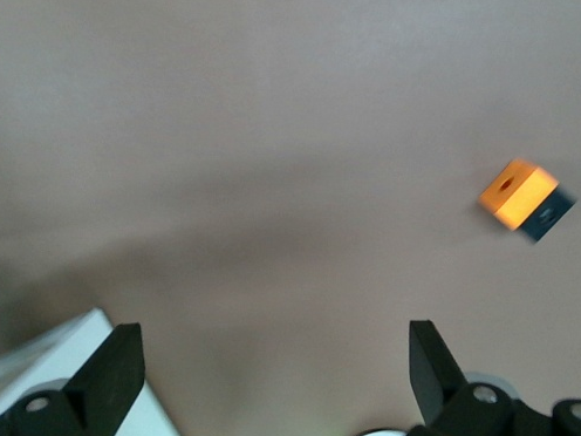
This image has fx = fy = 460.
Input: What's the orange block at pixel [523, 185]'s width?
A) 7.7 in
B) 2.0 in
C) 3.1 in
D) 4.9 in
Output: C
